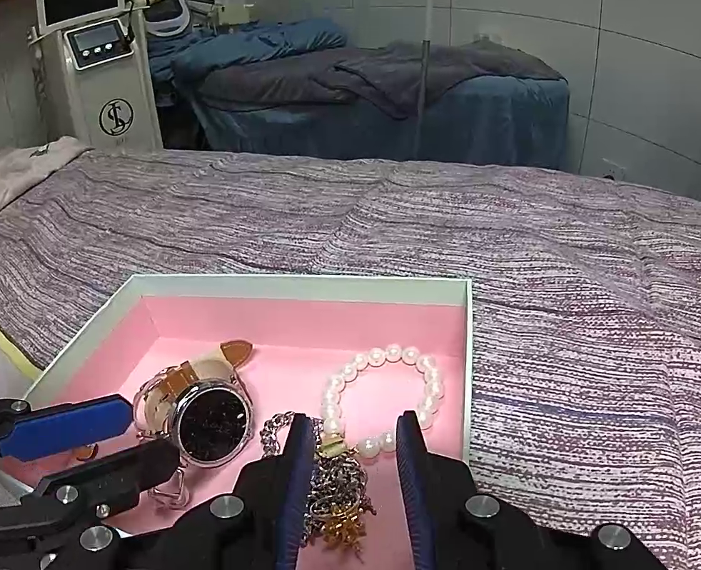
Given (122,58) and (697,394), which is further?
(122,58)

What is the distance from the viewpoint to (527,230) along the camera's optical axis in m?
0.313

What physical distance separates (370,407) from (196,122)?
174.8 centimetres

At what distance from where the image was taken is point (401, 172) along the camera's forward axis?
45.2cm

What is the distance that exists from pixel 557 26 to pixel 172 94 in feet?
4.874

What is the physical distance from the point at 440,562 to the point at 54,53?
168.4 cm

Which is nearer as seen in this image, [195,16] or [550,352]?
[550,352]

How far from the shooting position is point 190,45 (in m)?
1.533

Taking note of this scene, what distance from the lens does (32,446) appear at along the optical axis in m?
0.123

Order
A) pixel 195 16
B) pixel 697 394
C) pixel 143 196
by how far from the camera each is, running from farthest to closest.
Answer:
1. pixel 195 16
2. pixel 143 196
3. pixel 697 394

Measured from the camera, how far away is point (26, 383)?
0.763ft

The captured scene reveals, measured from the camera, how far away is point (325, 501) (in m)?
0.156

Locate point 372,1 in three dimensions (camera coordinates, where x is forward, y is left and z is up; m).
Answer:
(1.638, -0.093, 1.254)

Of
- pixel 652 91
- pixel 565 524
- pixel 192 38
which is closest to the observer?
pixel 565 524

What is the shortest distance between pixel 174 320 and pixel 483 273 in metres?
0.201

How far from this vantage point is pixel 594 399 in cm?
18.3

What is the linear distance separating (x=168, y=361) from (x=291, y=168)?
1.005 feet

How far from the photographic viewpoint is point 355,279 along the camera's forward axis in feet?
0.696

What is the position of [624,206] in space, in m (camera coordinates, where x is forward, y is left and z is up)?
(0.340, -0.250, 0.076)

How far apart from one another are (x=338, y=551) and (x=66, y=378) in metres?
0.159

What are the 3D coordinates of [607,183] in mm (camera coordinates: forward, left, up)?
(392, -267, 109)

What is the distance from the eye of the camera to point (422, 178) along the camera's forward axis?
437 mm

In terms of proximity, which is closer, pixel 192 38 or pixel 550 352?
pixel 550 352
